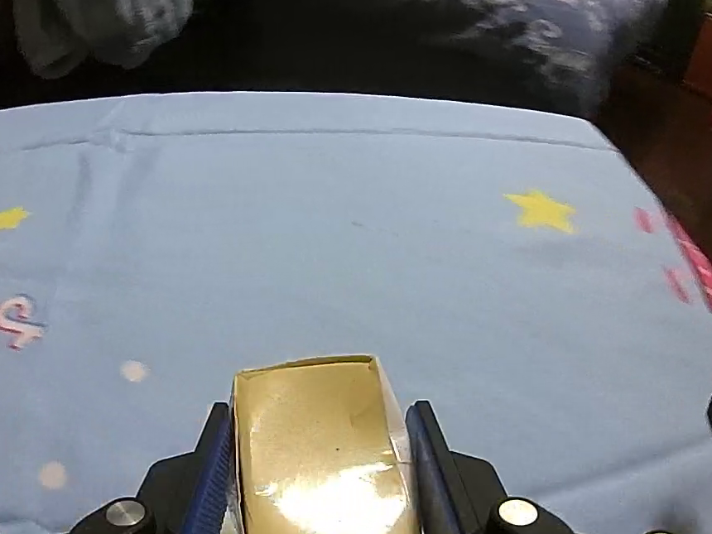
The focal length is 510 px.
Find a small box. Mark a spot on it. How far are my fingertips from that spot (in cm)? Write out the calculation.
Where the fingertips would meet: at (316, 418), depth ≈ 13.1 cm
Small box: at (324, 507), depth ≈ 9.6 cm
Ahead = object depth − fingertip depth = 9.6 − 13.1 = -3.5 cm
Right of the fingertips ≈ 0.2 cm
Down from the fingertips ≈ 1.0 cm
Total distance = √(ahead² + right² + down²) = √((-3.5)² + 0.2² + 1.0²) = 3.6 cm
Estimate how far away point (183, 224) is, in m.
0.263
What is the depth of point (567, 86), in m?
0.530
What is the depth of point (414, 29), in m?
0.616
